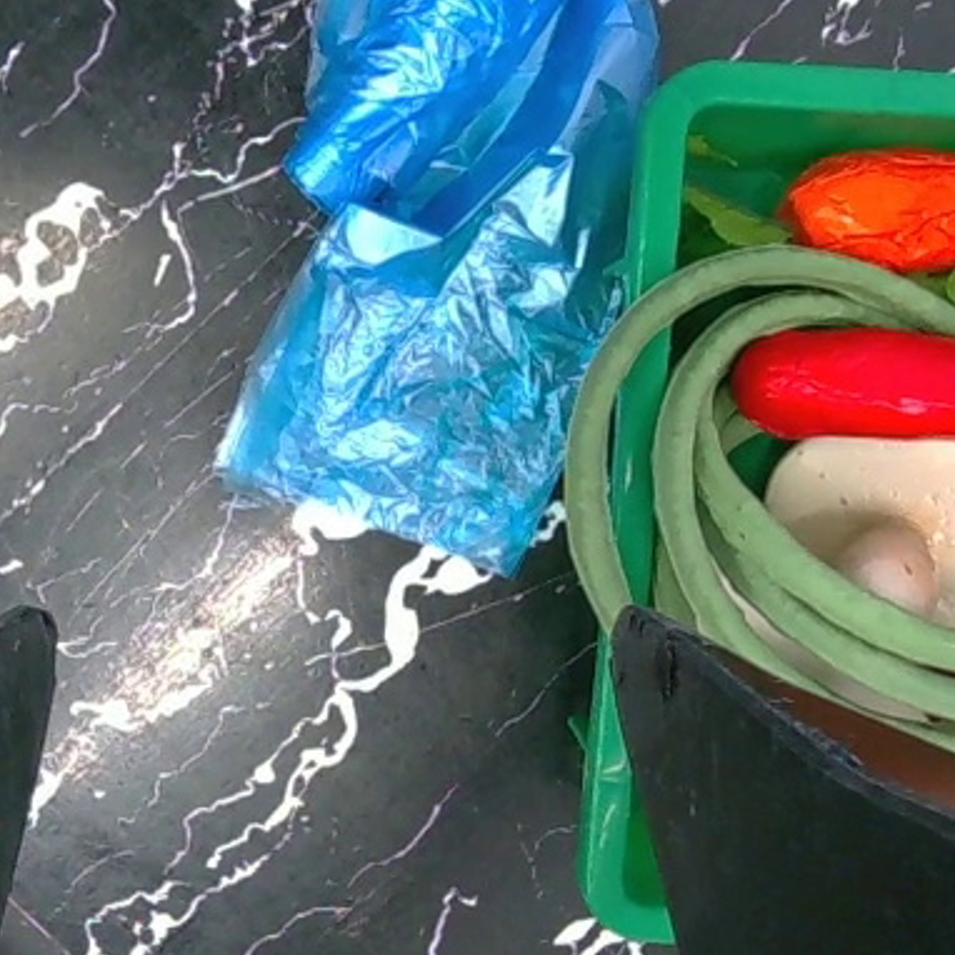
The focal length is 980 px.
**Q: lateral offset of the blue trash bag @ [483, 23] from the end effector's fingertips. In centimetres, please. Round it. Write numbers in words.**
Right by four centimetres.

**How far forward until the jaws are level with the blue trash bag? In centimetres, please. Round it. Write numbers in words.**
Twenty-one centimetres.

